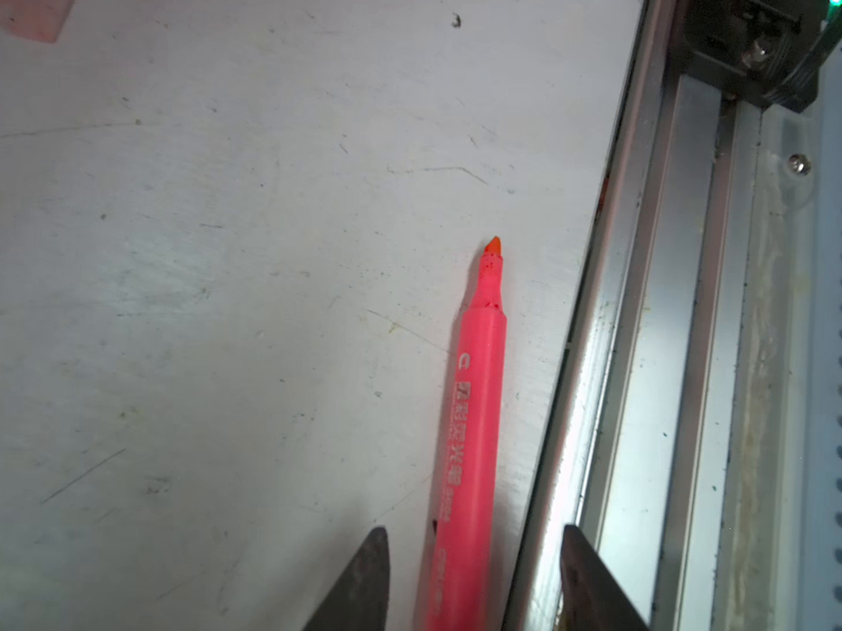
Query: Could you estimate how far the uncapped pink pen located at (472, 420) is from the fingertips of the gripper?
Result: 3 cm
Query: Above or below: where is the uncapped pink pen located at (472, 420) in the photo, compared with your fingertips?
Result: above
